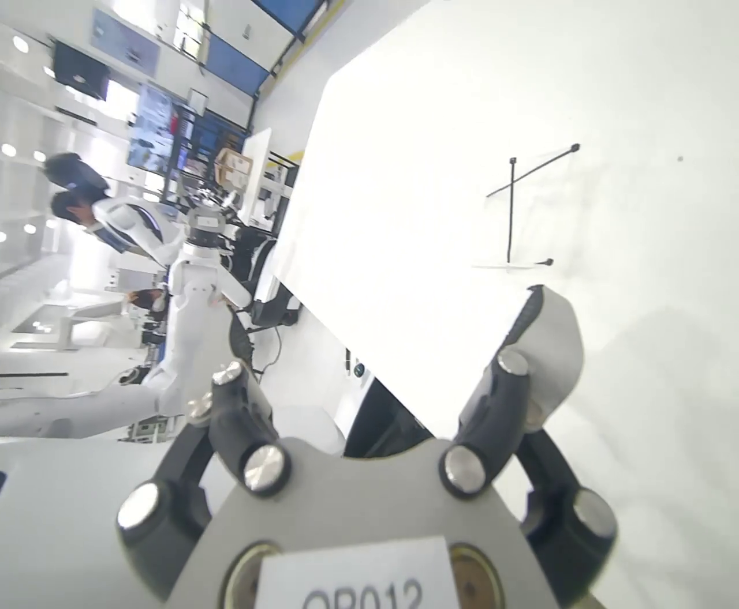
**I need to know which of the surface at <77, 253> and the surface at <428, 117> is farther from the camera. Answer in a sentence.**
Comparing the surface at <77, 253> with the surface at <428, 117>, the object at greater depth is the surface at <77, 253>.

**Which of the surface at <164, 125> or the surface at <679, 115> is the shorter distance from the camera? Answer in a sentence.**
For the surface at <164, 125> versus the surface at <679, 115>, closer to the camera is the surface at <679, 115>.

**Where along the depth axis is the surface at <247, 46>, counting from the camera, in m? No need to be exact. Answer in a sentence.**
Relative to the camera, the surface at <247, 46> sits at a depth of 3.6 metres.

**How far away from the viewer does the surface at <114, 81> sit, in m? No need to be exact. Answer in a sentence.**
Along the camera's viewing axis, the surface at <114, 81> is 3.9 metres out.

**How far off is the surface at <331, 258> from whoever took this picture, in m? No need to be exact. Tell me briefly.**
The surface at <331, 258> is at a depth of 0.5 metres.

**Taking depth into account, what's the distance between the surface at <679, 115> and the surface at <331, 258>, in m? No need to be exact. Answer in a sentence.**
Measured point to point, the surface at <679, 115> and the surface at <331, 258> are 0.5 metres apart.

